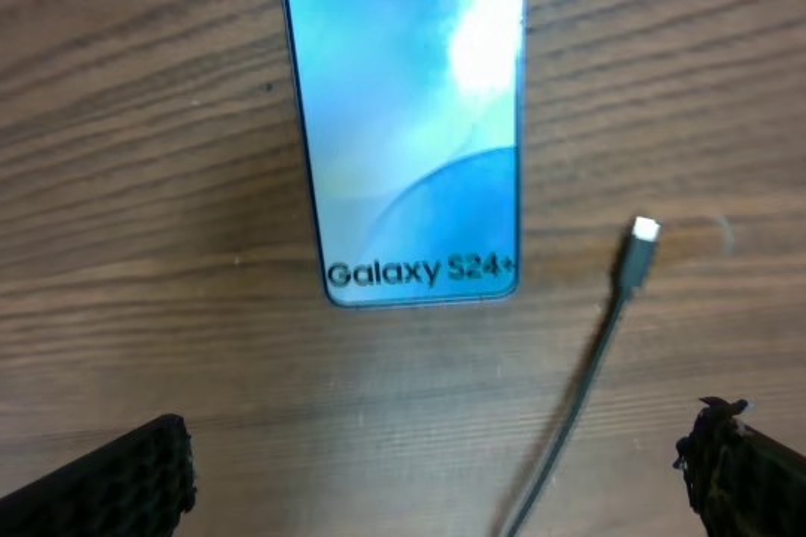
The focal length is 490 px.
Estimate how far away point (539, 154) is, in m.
0.177
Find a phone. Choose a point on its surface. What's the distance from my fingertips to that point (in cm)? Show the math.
Where the fingertips would meet: pixel (420, 441), depth ≈ 9.5 cm
Phone: pixel (409, 64), depth ≈ 15.7 cm
Ahead = object depth - fingertip depth = 15.7 - 9.5 = 6.2 cm
Right of the fingertips ≈ -0.4 cm
Down from the fingertips ≈ -10.0 cm
Total distance = sqrt(ahead^2 + right^2 + down^2) = sqrt(6.2^2 + (-0.4)^2 + (-10.0)^2) = 11.8 cm
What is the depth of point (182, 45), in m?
0.160
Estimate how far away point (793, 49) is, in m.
0.168
